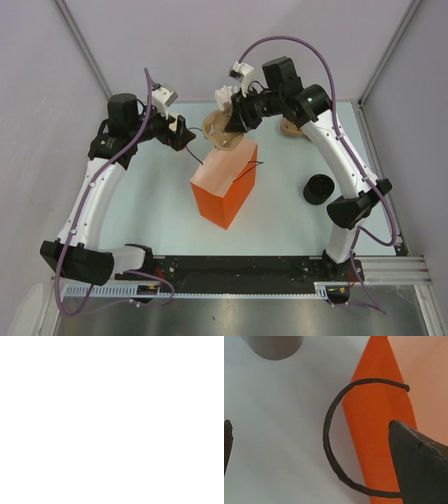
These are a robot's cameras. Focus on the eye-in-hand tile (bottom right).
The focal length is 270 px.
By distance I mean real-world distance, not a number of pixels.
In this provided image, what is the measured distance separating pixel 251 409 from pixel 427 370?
12.71 inches

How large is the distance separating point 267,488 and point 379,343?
30.2cm

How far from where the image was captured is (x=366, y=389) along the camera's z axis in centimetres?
32.9

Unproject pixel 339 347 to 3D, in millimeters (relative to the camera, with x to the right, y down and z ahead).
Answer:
(7, -138, 513)

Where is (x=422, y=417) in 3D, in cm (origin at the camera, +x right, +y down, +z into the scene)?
(7.0, -0.2, 22.7)

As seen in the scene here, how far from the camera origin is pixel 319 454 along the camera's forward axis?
0.46 meters

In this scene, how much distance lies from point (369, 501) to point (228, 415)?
0.28m

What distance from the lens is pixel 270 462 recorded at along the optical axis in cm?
44.8

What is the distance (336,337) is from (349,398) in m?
0.16

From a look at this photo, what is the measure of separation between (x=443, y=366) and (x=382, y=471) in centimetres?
16.1

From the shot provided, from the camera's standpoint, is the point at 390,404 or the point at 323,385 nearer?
the point at 390,404

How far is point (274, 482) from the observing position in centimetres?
44.2

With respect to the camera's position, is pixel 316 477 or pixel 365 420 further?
pixel 316 477

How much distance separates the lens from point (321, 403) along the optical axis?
0.48 meters

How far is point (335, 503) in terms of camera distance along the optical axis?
1.466ft

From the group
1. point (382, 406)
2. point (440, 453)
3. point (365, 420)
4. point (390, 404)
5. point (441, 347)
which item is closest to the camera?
point (440, 453)

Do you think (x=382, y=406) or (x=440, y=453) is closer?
(x=440, y=453)

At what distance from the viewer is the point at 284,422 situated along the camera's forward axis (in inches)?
18.35

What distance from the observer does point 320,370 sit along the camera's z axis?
0.50 meters

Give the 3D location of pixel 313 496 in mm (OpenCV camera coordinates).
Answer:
(-37, 123, 445)

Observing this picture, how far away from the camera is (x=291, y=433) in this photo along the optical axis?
0.46m

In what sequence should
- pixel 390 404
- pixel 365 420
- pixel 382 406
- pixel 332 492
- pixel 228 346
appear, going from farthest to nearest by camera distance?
pixel 228 346, pixel 332 492, pixel 365 420, pixel 382 406, pixel 390 404

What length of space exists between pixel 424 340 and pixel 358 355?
28.2 centimetres
